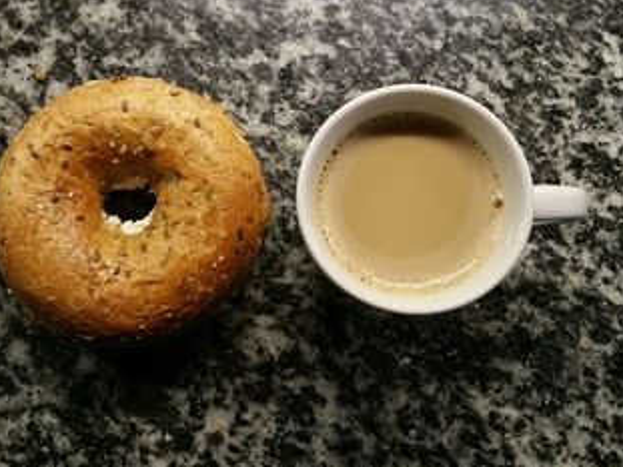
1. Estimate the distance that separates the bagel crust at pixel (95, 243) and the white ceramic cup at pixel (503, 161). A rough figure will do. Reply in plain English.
distance from the bagel crust at pixel (95, 243) to the white ceramic cup at pixel (503, 161) is roughly 15 centimetres
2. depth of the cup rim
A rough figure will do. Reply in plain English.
The z-distance from the camera to the cup rim is 61 centimetres.
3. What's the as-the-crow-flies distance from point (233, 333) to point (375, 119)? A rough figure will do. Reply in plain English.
Going straight from point (233, 333) to point (375, 119) covers 11 centimetres.
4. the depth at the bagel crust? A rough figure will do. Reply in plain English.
Measured from the camera, the bagel crust is 63 centimetres away.
